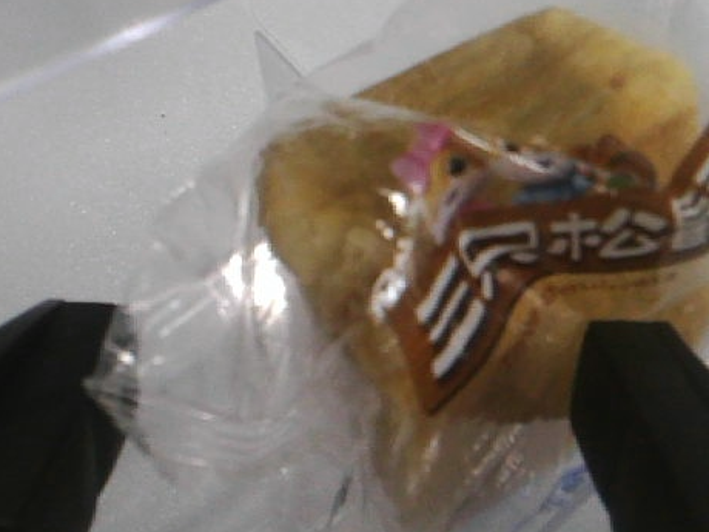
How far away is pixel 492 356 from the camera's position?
0.364ft

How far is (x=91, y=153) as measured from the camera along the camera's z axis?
0.317 m

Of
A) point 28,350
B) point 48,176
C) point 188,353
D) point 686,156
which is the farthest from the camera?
point 48,176

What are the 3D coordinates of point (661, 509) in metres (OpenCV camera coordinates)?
(0.032, 0.025, 0.082)

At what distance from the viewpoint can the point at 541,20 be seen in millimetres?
173

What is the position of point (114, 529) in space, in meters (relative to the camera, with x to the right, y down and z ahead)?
(-0.076, 0.082, 0.251)

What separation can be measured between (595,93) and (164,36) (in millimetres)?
256

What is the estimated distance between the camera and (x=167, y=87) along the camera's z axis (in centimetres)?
33.6

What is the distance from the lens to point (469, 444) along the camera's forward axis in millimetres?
117

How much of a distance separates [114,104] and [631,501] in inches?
11.53

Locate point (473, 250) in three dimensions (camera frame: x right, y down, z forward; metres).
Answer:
(0.018, -0.002, 0.114)

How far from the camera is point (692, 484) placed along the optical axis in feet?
0.256

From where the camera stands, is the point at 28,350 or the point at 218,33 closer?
the point at 28,350

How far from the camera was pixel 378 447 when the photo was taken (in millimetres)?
118

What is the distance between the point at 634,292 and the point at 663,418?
0.038 meters

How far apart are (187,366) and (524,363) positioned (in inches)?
1.95

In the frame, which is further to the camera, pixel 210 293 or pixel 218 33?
pixel 218 33

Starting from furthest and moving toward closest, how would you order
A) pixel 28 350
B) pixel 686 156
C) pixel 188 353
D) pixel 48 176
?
pixel 48 176
pixel 686 156
pixel 188 353
pixel 28 350

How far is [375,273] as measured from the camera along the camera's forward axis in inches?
4.38

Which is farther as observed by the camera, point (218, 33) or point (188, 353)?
point (218, 33)

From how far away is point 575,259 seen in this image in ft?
0.386

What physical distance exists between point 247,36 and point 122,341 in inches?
10.95

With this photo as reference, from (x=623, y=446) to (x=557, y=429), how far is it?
3.0cm
